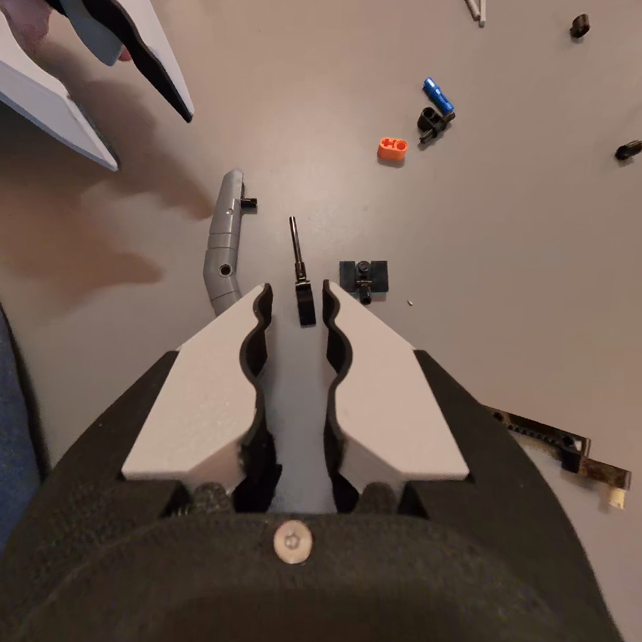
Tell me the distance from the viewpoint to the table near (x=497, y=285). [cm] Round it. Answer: 17 centimetres
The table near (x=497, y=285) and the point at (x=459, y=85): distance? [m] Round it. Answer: 0.12 metres
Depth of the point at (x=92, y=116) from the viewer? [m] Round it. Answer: 0.18 metres
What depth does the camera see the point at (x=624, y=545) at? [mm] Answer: 153 millimetres
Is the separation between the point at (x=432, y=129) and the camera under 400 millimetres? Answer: yes
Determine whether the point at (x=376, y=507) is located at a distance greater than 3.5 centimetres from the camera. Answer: yes
